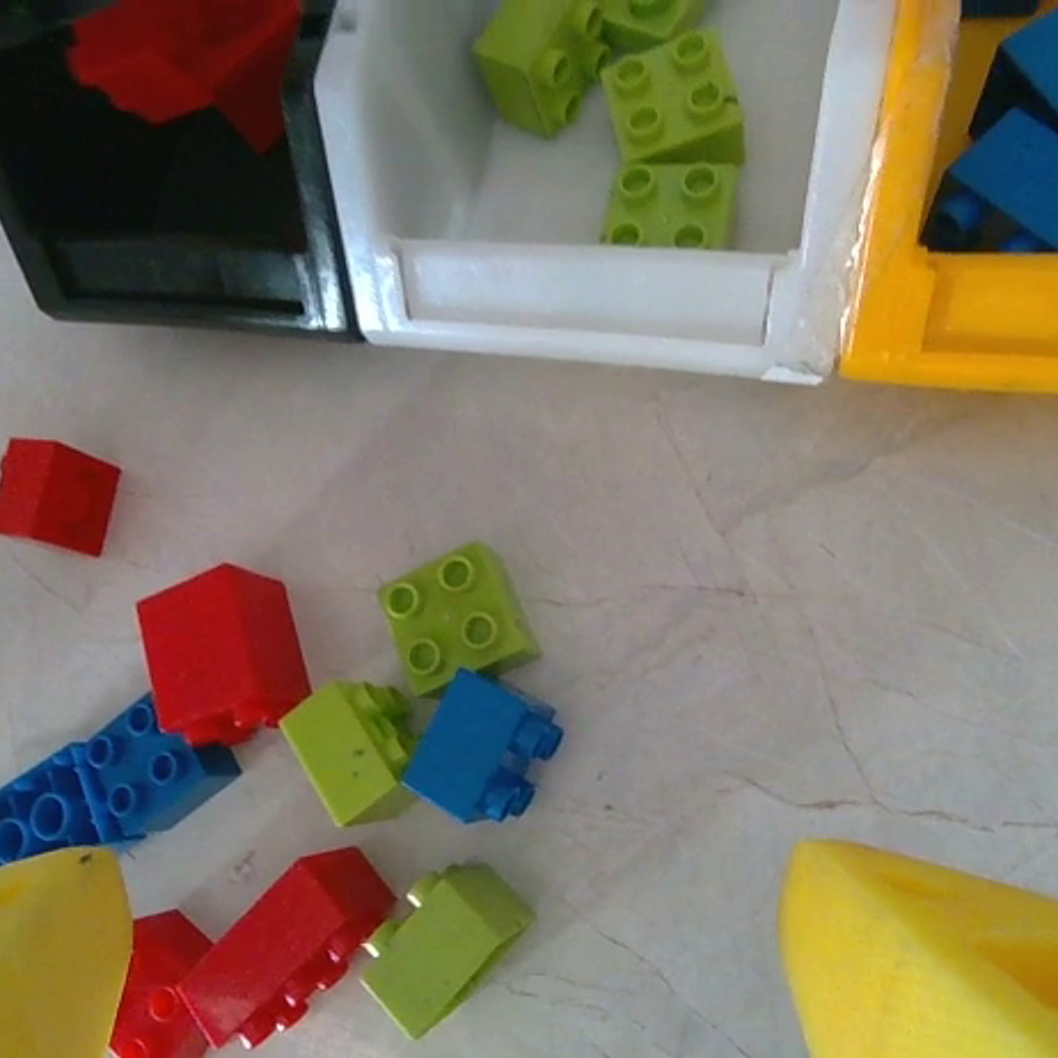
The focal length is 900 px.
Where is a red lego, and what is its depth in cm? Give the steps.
Location: (291, 944)
Edge pixels: (250, 911), (326, 988)
Span in pixels = sqrt((326 - 250)**2 + (988 - 911)**2) = 108 px
Actual span ~ 2.8 cm
Distance = focal length * actual span / span in pixels = 900 * 2.8 / 108 = 23.3 cm
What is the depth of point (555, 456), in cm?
25.2
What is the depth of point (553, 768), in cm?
23.5
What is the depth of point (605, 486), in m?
0.245
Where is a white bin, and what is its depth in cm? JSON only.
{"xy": [470, 216], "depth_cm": 27.2}
